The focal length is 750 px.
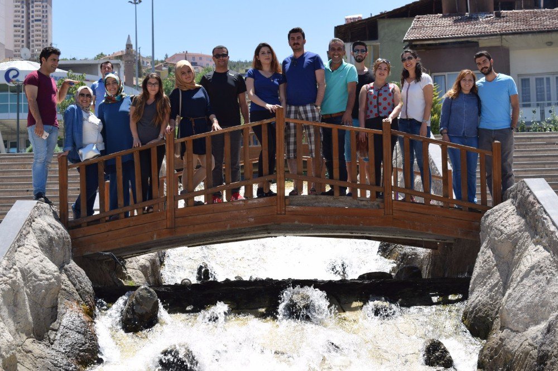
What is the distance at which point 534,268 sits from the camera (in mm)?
7520

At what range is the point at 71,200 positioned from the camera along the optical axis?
13.6 m

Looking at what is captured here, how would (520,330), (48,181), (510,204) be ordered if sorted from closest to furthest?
(520,330) < (510,204) < (48,181)

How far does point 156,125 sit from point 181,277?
5.18 meters

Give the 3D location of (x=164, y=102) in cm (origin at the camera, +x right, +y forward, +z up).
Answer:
(-144, 948, 104)

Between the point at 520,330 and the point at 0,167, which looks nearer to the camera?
the point at 520,330

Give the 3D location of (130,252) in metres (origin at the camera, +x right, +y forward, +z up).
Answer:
(-2.05, 10.35, -0.92)

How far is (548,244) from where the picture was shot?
24.6 ft

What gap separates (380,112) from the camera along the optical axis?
9.73 meters

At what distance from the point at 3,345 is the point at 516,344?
4768 millimetres

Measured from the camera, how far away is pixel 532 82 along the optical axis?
28.3 metres

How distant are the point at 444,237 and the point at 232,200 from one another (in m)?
2.83

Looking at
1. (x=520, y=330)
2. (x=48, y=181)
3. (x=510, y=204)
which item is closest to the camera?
(x=520, y=330)

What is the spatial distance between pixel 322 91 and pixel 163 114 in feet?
6.65

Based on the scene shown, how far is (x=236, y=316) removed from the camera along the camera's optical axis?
912cm

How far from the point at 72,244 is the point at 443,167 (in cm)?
487

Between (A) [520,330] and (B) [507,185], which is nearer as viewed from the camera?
(A) [520,330]

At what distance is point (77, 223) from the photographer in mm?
9719

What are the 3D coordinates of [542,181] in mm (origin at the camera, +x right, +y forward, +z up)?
(2936, 8398, 47)

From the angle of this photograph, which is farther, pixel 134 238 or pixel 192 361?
pixel 134 238

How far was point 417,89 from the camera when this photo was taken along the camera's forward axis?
9805 millimetres

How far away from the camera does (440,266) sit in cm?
1153

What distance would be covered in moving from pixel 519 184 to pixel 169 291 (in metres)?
4.64
